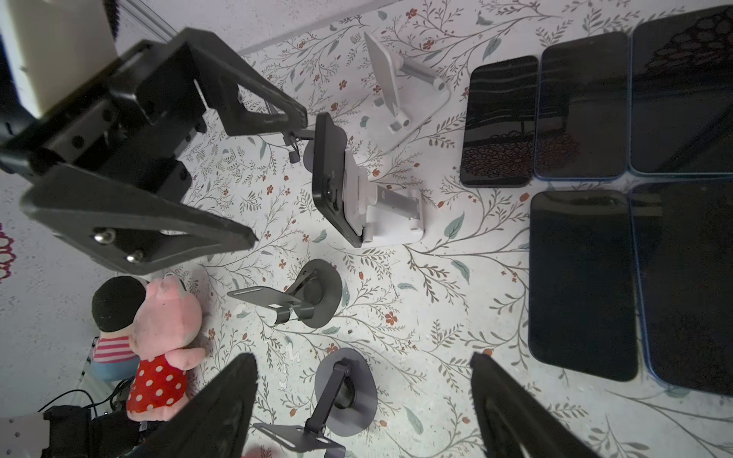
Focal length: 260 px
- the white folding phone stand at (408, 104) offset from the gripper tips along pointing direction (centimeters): 32.4
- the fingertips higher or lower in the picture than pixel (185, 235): lower
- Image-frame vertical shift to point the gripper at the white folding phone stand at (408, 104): up
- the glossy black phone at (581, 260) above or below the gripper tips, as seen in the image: above
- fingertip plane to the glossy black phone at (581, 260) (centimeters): 12.5
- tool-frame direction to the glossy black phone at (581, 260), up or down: down
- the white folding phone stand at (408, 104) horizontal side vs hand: right
